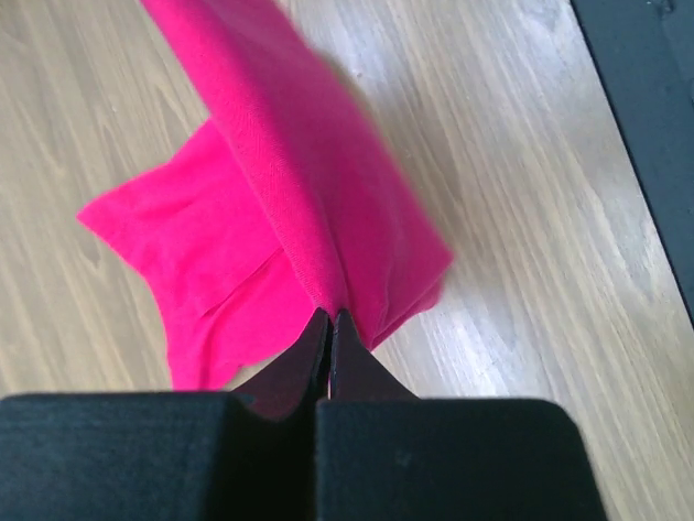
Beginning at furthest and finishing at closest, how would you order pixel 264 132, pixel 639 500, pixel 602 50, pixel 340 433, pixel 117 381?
pixel 117 381, pixel 639 500, pixel 602 50, pixel 264 132, pixel 340 433

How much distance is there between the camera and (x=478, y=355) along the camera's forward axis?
32.4cm

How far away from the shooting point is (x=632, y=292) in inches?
11.31

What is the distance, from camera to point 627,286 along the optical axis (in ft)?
0.94

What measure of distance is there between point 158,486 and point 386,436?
1.6 cm

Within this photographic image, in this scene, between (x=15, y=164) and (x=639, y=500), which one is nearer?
(x=639, y=500)

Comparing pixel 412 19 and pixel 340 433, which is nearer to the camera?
pixel 340 433

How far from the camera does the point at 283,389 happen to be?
0.08 meters

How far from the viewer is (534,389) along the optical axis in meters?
0.31

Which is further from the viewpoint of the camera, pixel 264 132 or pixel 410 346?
pixel 410 346

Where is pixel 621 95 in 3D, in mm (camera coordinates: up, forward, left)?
(108, 279, -180)

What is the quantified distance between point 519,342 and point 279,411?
28.6cm

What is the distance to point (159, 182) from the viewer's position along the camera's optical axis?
389mm

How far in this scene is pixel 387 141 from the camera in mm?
330

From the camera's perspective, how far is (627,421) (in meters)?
0.30

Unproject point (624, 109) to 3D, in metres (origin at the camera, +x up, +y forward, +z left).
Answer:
(0.099, 0.279, -0.182)

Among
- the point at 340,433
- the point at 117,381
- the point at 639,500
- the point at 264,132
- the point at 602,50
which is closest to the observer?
the point at 340,433

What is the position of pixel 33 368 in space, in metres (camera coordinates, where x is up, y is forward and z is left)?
(-0.123, 0.489, 0.358)

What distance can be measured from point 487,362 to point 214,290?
23.4 cm

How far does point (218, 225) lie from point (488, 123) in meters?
0.23

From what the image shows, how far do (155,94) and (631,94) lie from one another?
383 millimetres

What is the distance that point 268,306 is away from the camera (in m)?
0.37

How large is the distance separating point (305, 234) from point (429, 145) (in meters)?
0.20
